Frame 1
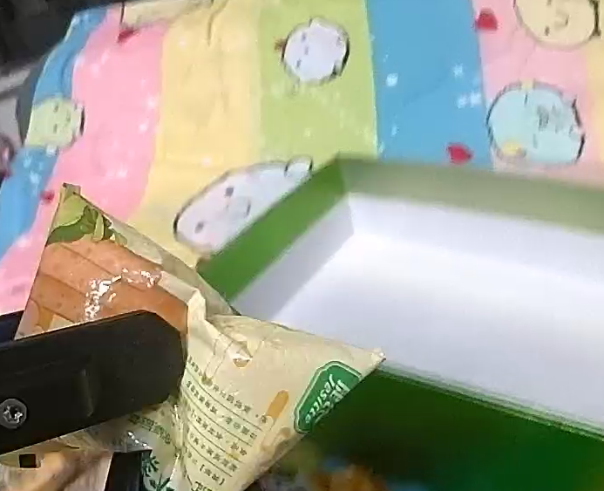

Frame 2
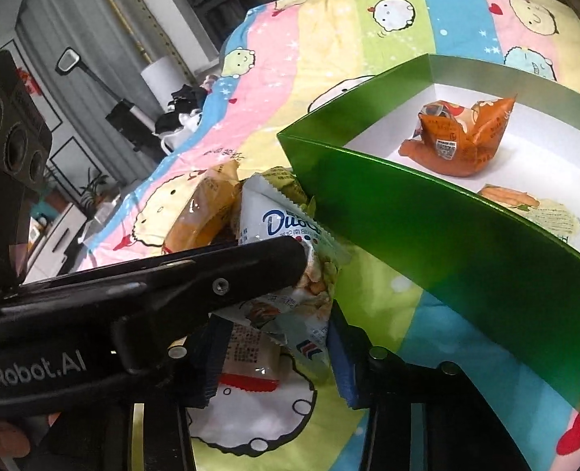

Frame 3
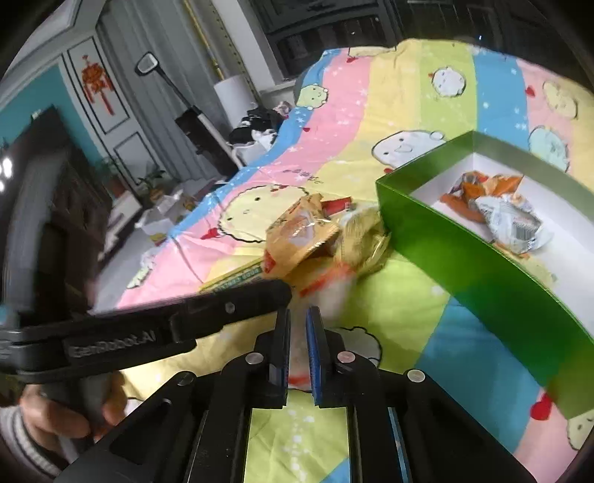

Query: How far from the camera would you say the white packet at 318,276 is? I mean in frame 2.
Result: ~4.0 inches
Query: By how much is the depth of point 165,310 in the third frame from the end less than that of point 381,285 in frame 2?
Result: 1.0 inches
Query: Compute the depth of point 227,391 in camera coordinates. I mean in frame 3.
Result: ~2.4 inches
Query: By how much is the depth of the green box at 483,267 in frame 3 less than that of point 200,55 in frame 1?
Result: 18.8 inches
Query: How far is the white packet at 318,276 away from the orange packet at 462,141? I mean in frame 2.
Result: ~4.7 inches
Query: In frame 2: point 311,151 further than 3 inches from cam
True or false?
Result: true
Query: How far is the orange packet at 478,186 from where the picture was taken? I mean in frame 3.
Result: ~6.2 inches
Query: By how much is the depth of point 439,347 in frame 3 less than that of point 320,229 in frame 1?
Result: 10.2 inches
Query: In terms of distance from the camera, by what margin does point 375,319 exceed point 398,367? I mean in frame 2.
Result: ~2.0 inches
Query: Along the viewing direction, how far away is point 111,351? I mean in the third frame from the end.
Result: ~3.5 inches
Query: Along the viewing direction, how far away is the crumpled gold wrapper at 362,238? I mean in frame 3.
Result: ~7.2 inches
